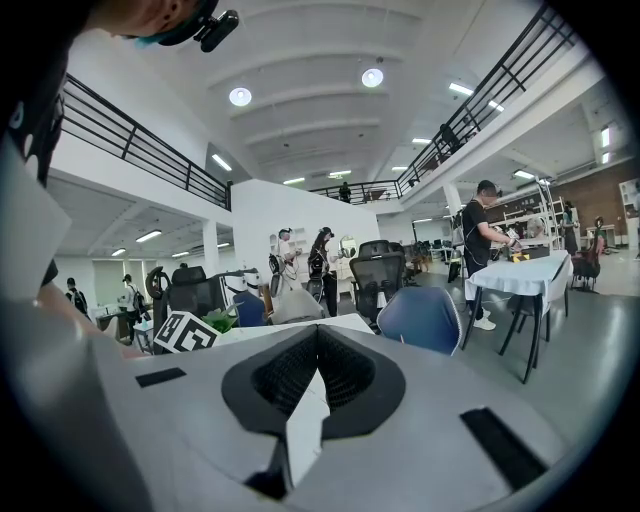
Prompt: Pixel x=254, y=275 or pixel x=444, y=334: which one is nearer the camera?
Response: I'd say pixel x=444, y=334.

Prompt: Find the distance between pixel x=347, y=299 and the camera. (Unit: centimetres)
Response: It's about 311 centimetres away.

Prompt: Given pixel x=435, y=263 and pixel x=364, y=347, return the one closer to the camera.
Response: Closer: pixel x=364, y=347

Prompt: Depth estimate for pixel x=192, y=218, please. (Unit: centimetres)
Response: That's 268 centimetres.

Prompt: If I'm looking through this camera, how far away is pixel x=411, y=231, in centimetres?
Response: Roughly 460 centimetres.

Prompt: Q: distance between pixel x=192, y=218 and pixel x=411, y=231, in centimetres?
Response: approx 614 centimetres

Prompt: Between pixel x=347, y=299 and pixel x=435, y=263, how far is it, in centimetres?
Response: It's about 347 centimetres.

